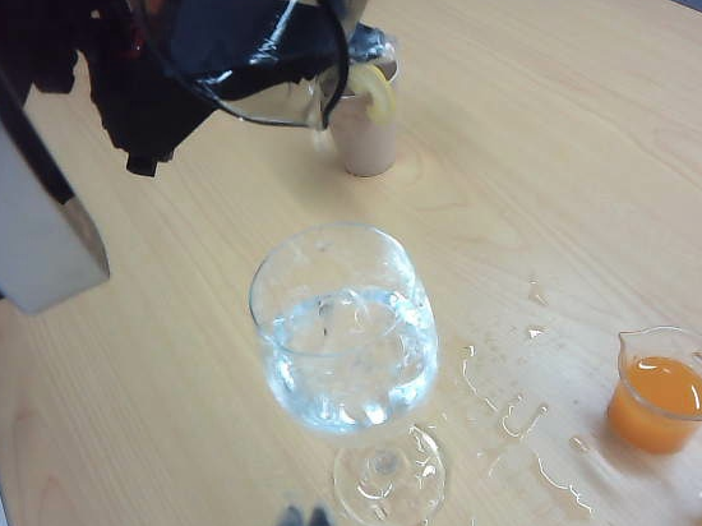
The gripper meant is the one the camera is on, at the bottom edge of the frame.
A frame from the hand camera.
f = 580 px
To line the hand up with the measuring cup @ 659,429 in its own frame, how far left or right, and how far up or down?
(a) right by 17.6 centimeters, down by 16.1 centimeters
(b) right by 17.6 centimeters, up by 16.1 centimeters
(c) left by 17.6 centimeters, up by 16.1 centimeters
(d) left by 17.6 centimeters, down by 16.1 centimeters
a
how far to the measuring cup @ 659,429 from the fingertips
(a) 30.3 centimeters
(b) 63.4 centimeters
a
